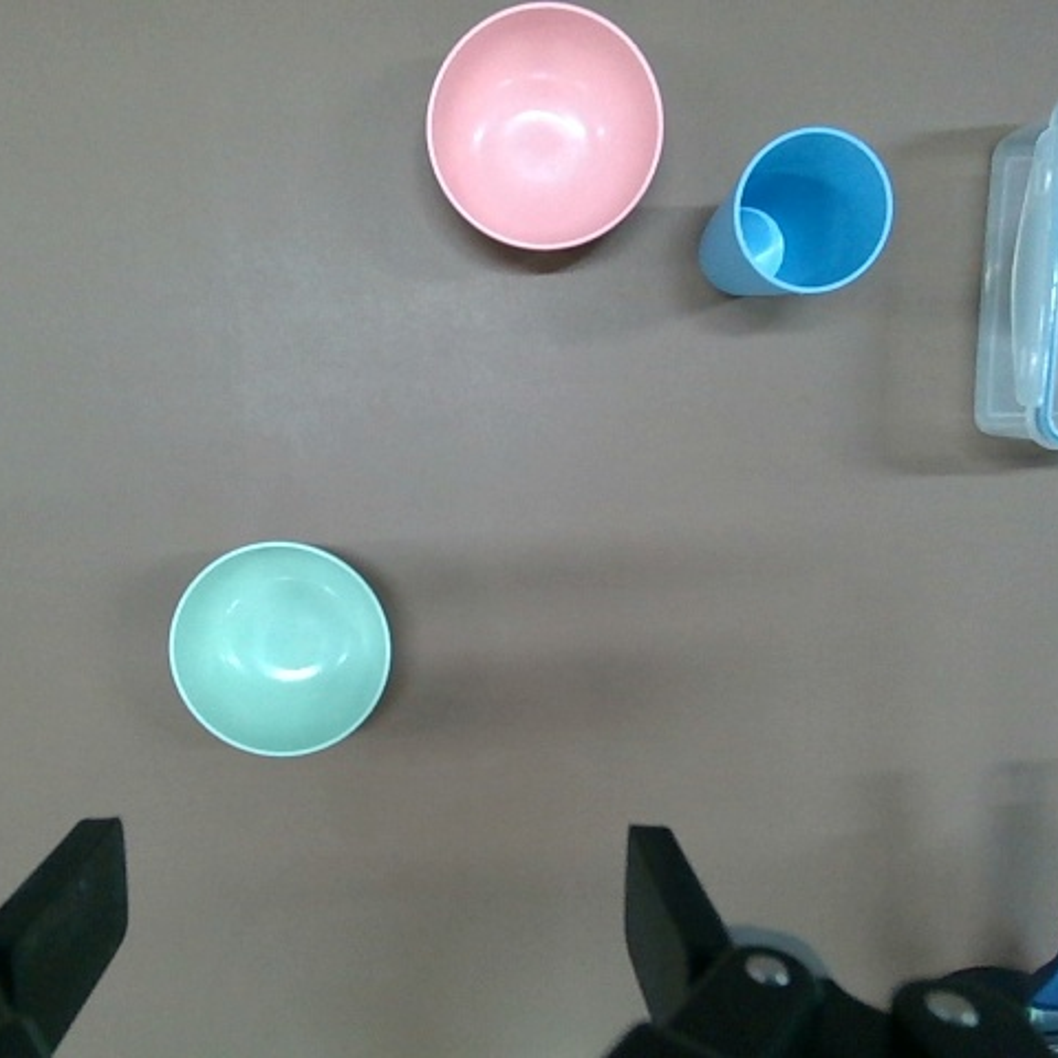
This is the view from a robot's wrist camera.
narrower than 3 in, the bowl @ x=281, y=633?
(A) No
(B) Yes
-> (A)
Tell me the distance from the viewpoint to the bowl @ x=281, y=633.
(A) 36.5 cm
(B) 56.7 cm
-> (B)
